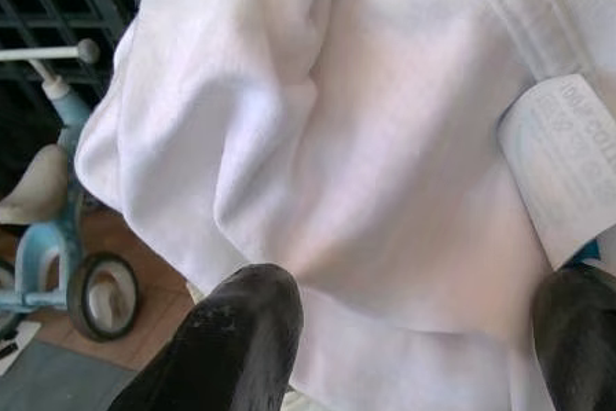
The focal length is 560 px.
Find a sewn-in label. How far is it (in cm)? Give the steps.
Pixel: (574, 165)
Opposite edges: (519, 98), (608, 229)
Apparent size = sqrt((608 - 519)^2 + (229 - 98)^2) = 158 px
True size ≈ 2.7 cm
Depth = focal length * true size / apparent size = 560 * 2.7 / 158 = 9.6 cm
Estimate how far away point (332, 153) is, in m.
0.104
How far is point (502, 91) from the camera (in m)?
0.099
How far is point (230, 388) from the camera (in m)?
0.066
